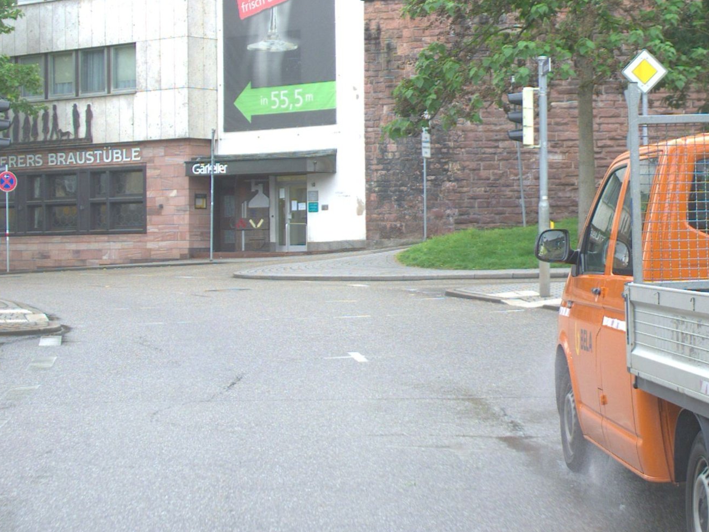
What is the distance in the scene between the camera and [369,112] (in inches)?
2193

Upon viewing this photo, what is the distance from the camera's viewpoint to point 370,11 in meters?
55.6

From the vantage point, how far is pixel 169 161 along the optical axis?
59.9 m

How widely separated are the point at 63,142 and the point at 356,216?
12234mm

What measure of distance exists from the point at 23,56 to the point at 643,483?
52.0 metres

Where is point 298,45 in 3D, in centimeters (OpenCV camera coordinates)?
(-172, -676, 5734)

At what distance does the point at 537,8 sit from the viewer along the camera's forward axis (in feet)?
140

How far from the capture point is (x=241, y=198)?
196 ft

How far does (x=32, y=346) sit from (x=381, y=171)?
113 ft

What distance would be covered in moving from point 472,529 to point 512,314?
1544cm

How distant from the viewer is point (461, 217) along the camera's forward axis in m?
53.7

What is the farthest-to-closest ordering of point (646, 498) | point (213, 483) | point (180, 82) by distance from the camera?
1. point (180, 82)
2. point (213, 483)
3. point (646, 498)

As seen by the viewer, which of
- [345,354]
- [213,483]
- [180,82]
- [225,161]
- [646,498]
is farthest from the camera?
[180,82]

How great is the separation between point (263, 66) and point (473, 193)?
8.99m

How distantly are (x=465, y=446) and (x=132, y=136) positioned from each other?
162 feet

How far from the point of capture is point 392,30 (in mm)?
54636

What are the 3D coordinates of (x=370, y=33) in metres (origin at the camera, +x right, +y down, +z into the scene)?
(0.47, -6.89, 55.57)

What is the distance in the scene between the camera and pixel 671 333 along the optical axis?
7.96m

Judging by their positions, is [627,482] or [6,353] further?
[6,353]

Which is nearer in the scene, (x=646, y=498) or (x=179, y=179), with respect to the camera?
(x=646, y=498)

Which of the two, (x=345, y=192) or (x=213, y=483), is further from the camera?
(x=345, y=192)

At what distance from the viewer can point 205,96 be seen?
5851cm

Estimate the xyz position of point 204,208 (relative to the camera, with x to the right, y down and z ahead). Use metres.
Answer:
(-4.75, -1.79, 58.93)
